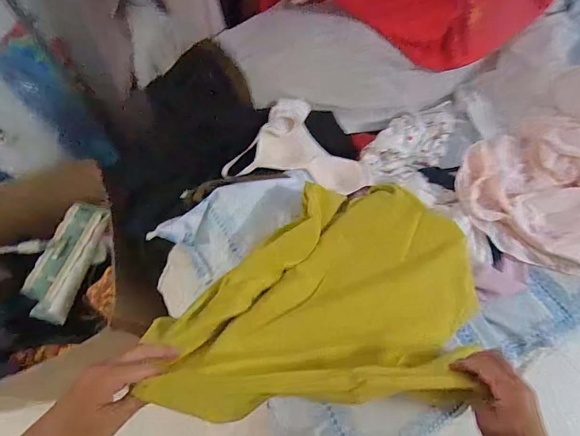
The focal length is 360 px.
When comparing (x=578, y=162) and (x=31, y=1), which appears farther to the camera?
(x=31, y=1)

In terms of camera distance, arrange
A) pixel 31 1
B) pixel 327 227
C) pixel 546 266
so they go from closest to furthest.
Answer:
1. pixel 327 227
2. pixel 546 266
3. pixel 31 1

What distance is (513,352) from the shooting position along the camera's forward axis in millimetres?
689

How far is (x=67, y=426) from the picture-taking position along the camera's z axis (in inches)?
11.20

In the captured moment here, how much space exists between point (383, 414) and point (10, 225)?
4.518 feet

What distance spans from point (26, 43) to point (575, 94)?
4.811 ft

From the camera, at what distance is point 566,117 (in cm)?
80.0

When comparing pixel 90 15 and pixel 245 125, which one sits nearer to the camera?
pixel 245 125

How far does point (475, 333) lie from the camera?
68.0 centimetres

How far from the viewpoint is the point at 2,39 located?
1004 millimetres

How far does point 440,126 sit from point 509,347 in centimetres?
55.3

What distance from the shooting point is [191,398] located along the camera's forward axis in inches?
13.61

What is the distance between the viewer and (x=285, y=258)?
0.594 m

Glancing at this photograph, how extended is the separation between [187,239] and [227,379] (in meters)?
0.381

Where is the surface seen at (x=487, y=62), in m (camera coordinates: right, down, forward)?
(0.548, -0.431, 0.976)

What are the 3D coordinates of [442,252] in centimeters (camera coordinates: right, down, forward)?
(28.1, 6.2, 64.9)

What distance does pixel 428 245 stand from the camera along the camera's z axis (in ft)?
2.155

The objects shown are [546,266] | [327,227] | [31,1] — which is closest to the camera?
[327,227]

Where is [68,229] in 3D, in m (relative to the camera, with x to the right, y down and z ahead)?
(-0.761, 0.039, 1.231)

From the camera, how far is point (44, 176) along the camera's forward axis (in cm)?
122.3

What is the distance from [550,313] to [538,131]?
40.9cm

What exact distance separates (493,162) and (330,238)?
1.407ft

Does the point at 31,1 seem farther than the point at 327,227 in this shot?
Yes
